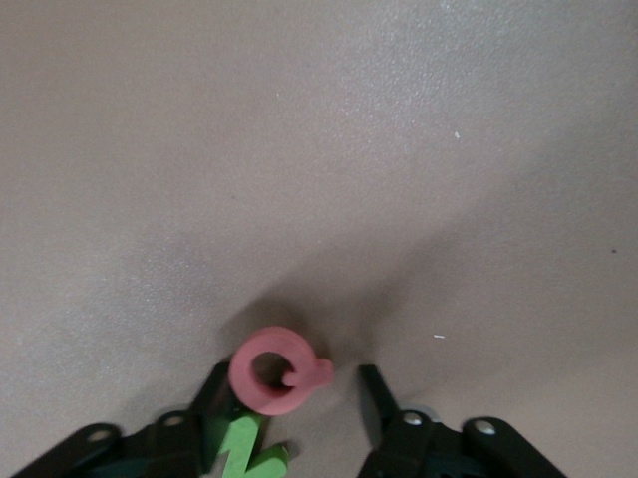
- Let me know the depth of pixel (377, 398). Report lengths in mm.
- 125 mm
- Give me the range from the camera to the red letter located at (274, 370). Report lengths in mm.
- 155 mm
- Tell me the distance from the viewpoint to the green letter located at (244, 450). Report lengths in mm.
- 150 mm
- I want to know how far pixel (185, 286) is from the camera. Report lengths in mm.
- 152 mm
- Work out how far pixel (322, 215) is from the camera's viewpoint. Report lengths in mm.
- 146 mm
